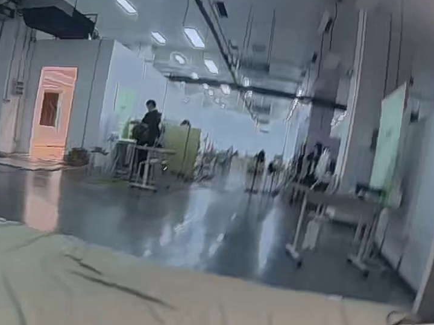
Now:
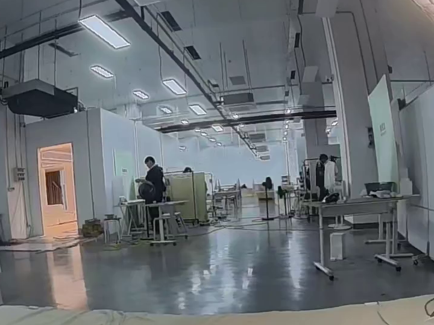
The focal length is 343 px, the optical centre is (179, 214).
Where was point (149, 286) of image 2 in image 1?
[121, 225]
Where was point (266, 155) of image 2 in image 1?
[266, 129]
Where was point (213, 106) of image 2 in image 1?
[227, 66]
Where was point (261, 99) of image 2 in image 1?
[276, 73]
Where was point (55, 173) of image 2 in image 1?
[54, 95]
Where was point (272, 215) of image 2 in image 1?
[257, 188]
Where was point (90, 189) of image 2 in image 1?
[85, 118]
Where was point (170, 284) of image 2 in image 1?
[141, 229]
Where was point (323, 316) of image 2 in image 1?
[287, 296]
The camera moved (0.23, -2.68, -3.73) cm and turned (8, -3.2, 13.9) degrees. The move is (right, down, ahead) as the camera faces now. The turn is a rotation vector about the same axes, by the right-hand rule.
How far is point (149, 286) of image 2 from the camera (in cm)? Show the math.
Same point in image 1: (121, 225)
Lens distortion: small
Corrected for the turn = (121, 225) rotated by (-8, 3.2, -13.9) degrees = (150, 284)
Shift in y = 284 - 286 = -2 px, too small to triangulate
Estimated depth ≈ 363.2 cm
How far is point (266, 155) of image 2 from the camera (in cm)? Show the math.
Same point in image 1: (266, 129)
Lens distortion: small
Corrected for the turn = (266, 129) rotated by (-8, 3.2, -13.9) degrees = (267, 157)
Shift in y = 157 - 155 = 2 px, too small to triangulate
Estimated depth ≈ 715.2 cm
